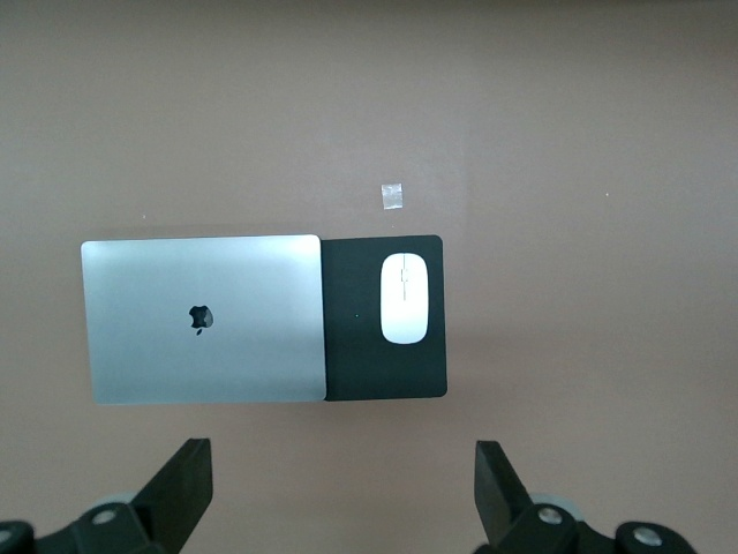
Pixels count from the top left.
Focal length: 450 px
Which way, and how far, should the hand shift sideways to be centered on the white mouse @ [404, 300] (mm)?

right by 49 millimeters

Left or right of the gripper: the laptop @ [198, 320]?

left

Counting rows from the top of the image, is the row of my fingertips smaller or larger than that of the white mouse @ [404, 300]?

larger

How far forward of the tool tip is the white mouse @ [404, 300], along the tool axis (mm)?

~399 millimeters

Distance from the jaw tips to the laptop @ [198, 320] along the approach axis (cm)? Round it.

~39 centimeters

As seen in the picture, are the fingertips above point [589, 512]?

yes

